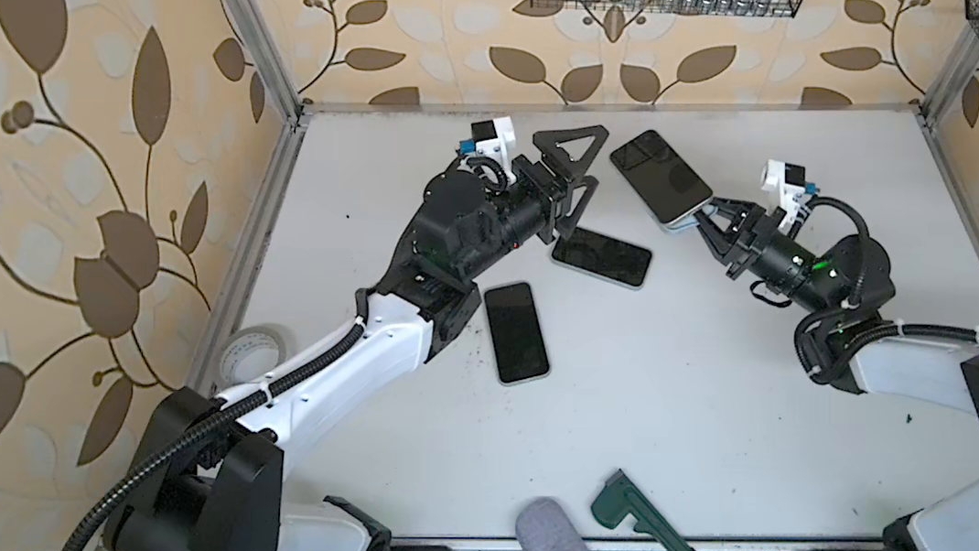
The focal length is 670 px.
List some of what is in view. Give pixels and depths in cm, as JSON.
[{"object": "left black smartphone", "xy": [519, 340], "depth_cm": 93.1}]
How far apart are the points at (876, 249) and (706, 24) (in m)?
0.568
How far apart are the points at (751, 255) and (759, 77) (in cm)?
57.3
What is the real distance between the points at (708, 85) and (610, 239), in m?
0.370
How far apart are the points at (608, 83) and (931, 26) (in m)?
0.545
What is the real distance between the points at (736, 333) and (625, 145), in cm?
30.8
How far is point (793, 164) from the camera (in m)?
0.795
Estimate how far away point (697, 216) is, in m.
0.767
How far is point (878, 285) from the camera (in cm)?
65.2
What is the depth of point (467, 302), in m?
0.623
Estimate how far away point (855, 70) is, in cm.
118.8
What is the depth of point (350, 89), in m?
1.238
